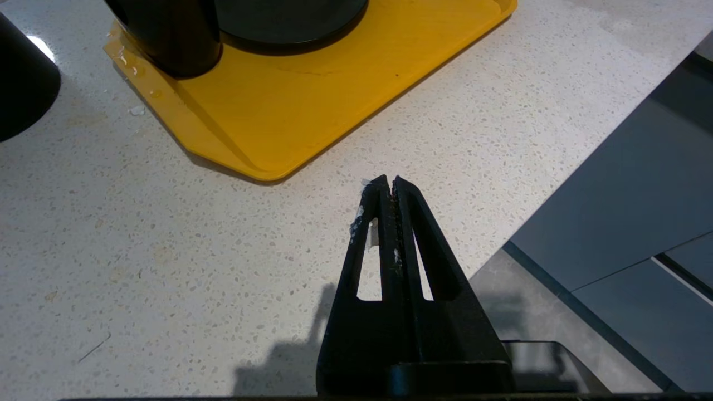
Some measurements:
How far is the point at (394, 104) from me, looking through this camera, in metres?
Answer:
Close to 0.378 metres.
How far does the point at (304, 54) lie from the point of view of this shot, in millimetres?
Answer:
The depth is 404 millimetres.
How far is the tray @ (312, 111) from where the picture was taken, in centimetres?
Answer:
Around 36.8 centimetres.
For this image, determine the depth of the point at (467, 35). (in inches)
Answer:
Estimated at 16.6 inches.
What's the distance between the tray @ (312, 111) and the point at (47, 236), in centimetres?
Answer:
roughly 26.1 centimetres
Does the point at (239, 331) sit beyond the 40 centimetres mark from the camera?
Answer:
Nope
